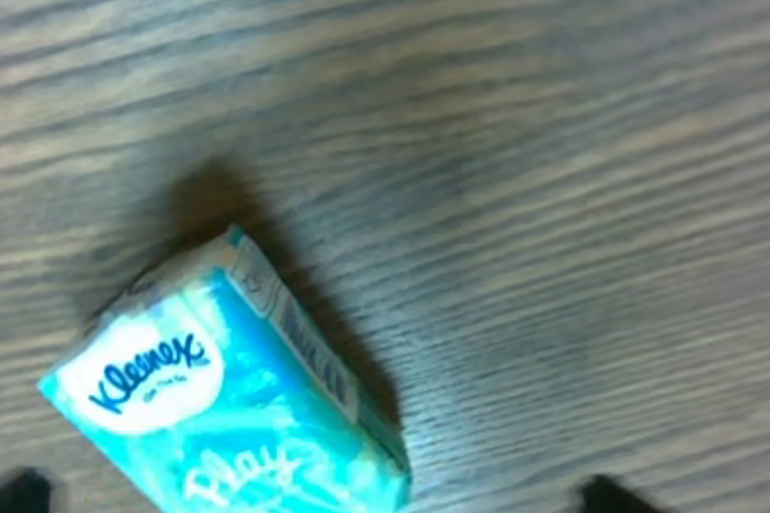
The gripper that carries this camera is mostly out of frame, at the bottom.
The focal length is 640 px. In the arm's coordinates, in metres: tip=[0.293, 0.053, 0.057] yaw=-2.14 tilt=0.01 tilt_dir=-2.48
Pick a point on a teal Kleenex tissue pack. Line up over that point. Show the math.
Teal Kleenex tissue pack: pixel (203, 388)
Going straight down, the gripper lands at: (328, 302)
Gap right in the image ≈ -0.026 m
Gap up in the image ≈ -0.005 m
Image right, in the arm's axes = (cos(yaw), sin(yaw)) = (cos(-2.14), sin(-2.14)) = (-0.539, -0.842)
Image up, in the arm's axes = (-sin(yaw), cos(yaw)) = (0.842, -0.539)
Move = gap right * image right + gap up * image up = -0.026 * (-0.539, -0.842) + (-0.005) * (0.842, -0.539) = (0.010, 0.025) m
Goal = tip + move = (0.293, 0.053) + (0.010, 0.025) = (0.303, 0.078) m
Distance to move = sqrt(0.010^2 + 0.025^2) = 0.027 m
Lined up before the move (within 0.02 m)? 0.027 >= 0.02, so no
